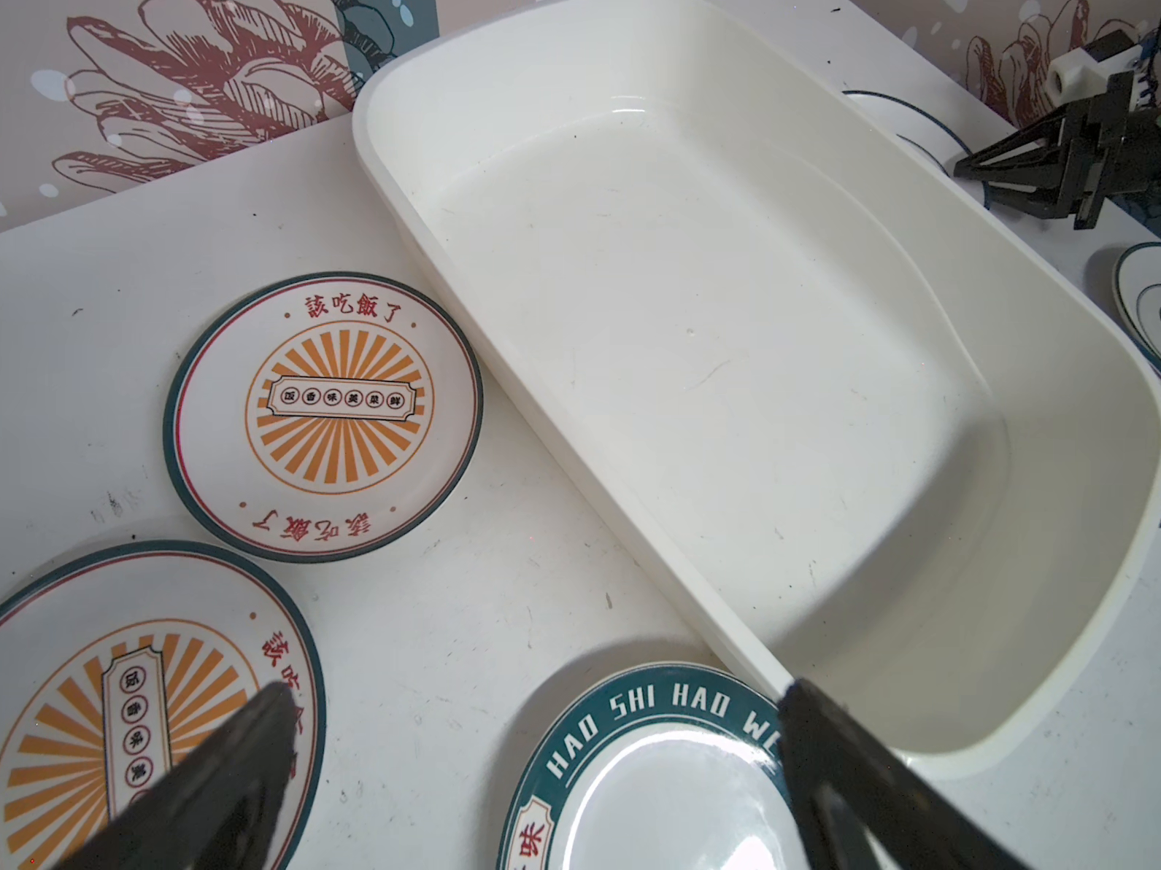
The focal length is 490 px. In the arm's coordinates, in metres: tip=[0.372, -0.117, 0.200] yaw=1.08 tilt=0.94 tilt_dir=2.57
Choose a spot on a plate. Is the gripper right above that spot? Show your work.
Plate: pixel (322, 412)
Where the gripper would land: (493, 698)
Gap right in the picture ≈ -0.110 m
Gap up in the picture ≈ 0.148 m
Picture right, in the arm's axes = (cos(yaw), sin(yaw)) = (cos(1.08), sin(1.08)) = (0.471, 0.882)
Picture up, in the arm's axes = (-sin(yaw), cos(yaw)) = (-0.882, 0.471)
Move = gap right × picture right + gap up × picture up = -0.110 × (0.471, 0.882) + 0.148 × (-0.882, 0.471) = (-0.182, -0.027) m
New position = tip + move = (0.372, -0.117) + (-0.182, -0.027) = (0.190, -0.144) m
Distance to move = √((-0.182)² + (-0.027)²) = 0.184 m
Lined up (within 0.02 m)? 0.184 ≥ 0.02, so no
